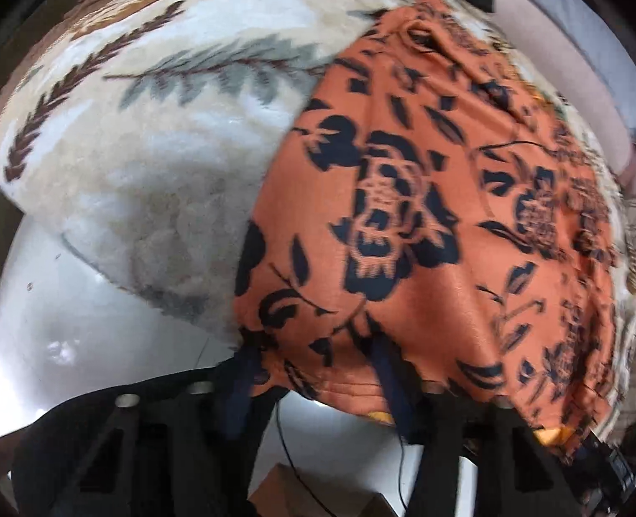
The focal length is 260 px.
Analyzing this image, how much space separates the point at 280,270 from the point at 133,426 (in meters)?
0.07

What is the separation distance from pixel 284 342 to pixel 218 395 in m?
0.04

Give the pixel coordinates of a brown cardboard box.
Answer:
(285, 495)

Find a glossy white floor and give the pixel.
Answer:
(64, 328)

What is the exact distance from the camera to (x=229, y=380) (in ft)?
0.24

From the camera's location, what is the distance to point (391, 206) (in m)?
0.10

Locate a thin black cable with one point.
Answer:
[288, 455]

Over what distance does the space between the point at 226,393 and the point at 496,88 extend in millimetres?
250

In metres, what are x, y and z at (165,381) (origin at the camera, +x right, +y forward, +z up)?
(-0.051, 0.067, -0.041)

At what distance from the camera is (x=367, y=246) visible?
0.318ft

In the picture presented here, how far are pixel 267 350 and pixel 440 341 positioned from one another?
7.3 cm

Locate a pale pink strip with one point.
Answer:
(565, 65)

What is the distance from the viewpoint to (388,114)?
0.11 m

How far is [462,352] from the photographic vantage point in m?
0.09

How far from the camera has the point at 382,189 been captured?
0.10 meters

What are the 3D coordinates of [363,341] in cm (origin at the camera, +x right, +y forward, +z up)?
(1.8, 9.9, -3.3)

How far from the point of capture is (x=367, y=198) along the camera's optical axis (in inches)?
3.86

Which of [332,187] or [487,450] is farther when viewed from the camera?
[332,187]

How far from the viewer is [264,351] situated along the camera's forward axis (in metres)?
0.10
